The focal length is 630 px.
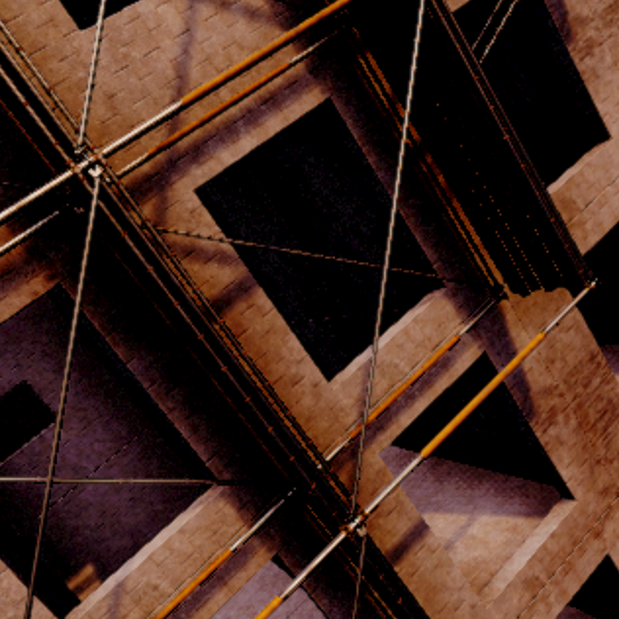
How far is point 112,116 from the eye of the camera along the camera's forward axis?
6.91 metres

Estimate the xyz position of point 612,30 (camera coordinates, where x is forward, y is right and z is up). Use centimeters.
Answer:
(1030, 470, 430)

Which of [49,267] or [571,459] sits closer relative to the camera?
[49,267]

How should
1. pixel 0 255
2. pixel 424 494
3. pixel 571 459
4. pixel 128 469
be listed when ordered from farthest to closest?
pixel 128 469 → pixel 424 494 → pixel 571 459 → pixel 0 255

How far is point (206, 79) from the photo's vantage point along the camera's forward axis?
740 centimetres

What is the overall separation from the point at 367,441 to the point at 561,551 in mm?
3839

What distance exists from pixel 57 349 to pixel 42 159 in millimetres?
8472

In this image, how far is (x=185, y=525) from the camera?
6916mm

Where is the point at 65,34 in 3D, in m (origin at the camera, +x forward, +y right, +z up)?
(6.77, -2.57, 2.85)

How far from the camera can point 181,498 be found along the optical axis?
14818 mm

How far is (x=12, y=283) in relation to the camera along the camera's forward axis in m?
6.36

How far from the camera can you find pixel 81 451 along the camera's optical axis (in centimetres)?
1393

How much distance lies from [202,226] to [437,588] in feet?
18.7

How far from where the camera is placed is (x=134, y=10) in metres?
7.10

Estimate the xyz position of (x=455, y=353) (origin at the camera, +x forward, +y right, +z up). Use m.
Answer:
(8.67, 2.00, -0.64)

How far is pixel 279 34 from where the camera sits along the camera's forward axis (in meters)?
7.84

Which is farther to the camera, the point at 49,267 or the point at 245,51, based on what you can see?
the point at 245,51

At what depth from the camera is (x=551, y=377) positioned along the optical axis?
9.39m

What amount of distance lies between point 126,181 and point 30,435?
41.8 feet

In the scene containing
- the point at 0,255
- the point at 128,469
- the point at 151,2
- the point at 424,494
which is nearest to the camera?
the point at 0,255

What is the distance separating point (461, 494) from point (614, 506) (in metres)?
2.91

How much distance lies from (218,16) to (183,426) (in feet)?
15.5
